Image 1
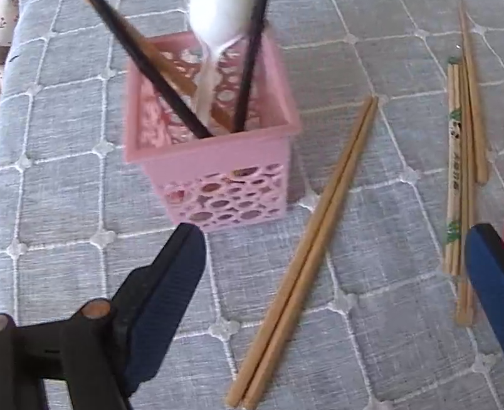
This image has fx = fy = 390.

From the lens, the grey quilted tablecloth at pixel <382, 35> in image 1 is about 31.1 centimeters away.
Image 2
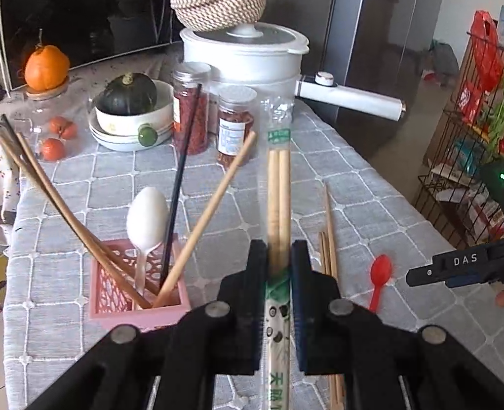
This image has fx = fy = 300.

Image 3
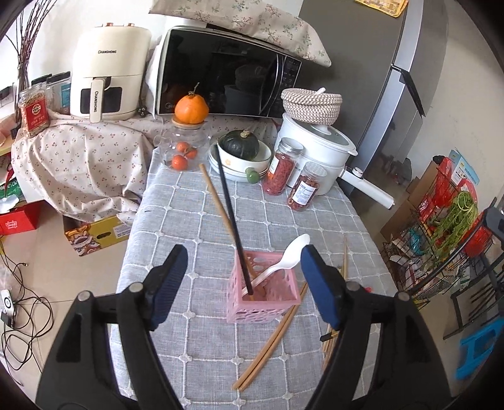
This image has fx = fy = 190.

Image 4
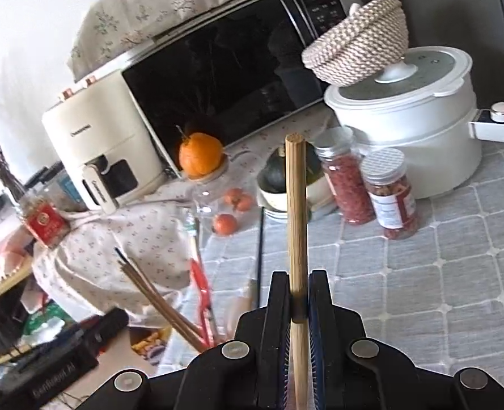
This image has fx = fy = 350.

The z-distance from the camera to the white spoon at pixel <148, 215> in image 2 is 23.6 centimeters.
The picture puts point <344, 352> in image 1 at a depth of 21.2 centimeters.
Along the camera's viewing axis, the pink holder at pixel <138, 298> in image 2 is 23.1 centimeters out.
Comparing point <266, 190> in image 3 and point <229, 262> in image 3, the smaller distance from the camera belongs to point <229, 262> in image 3.
